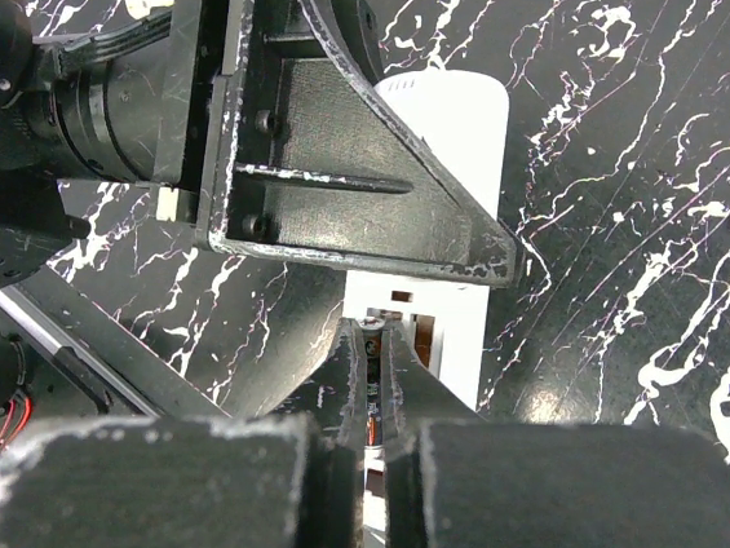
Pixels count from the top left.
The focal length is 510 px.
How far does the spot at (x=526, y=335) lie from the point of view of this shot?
around 32.1 centimetres
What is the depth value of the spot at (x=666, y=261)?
around 30.6 centimetres
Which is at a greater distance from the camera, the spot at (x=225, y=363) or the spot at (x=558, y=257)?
the spot at (x=225, y=363)
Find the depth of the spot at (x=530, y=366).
around 31.7 centimetres
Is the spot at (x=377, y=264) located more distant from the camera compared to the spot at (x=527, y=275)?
no
